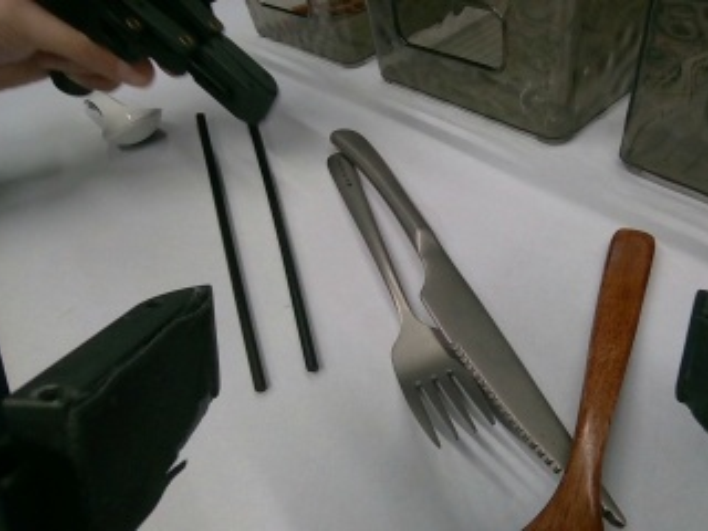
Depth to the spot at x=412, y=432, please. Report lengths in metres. 0.157 m
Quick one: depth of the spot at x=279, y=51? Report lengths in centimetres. 40.9 cm
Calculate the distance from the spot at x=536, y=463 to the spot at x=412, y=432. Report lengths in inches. 1.6 in
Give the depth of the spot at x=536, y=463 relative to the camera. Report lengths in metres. 0.139 m
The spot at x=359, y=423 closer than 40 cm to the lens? yes
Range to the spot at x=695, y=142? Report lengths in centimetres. 17.7 cm
